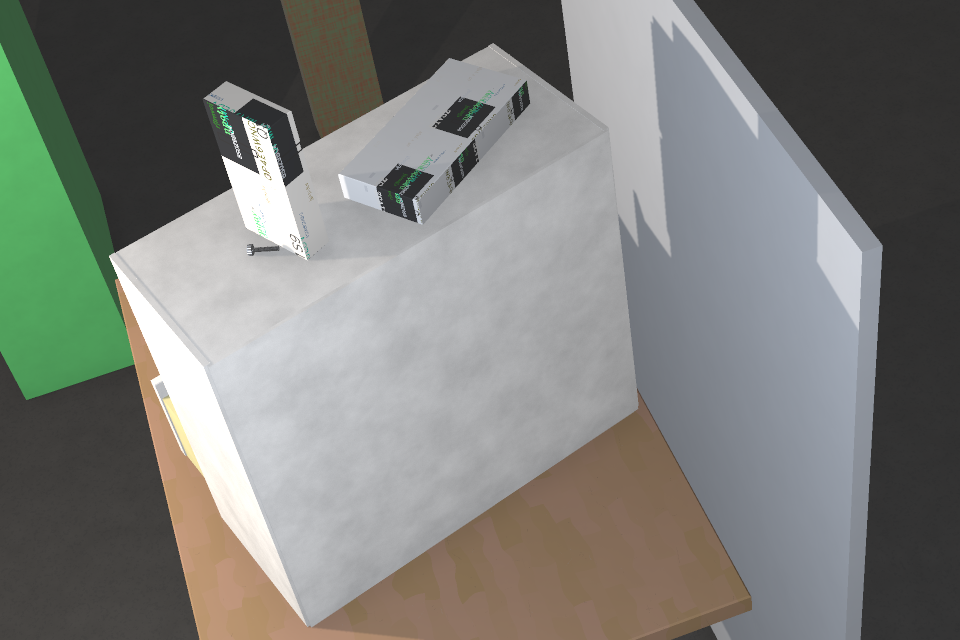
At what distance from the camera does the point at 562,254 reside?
1732 millimetres

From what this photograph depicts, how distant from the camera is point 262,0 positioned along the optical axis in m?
4.093

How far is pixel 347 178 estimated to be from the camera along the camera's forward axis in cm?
162.3

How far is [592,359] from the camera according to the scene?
6.143 ft

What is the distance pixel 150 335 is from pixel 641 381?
3.445 feet

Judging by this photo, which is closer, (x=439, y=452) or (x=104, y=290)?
(x=439, y=452)

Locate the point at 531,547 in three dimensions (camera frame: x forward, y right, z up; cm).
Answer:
(186.7, 6.0, -26.6)

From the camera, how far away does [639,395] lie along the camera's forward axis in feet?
6.571

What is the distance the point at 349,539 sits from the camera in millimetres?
1785

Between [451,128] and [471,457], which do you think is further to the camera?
[471,457]

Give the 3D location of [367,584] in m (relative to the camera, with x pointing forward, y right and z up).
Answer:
(1.852, -0.131, -0.307)

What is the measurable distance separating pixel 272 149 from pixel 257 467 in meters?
0.341

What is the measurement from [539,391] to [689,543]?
9.68 inches

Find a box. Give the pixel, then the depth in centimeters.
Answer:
(267,169), 152.2 centimeters

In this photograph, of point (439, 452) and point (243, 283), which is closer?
point (243, 283)

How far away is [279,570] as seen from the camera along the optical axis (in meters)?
1.787

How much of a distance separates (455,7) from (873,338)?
102.16 inches

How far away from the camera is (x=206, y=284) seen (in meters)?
1.590
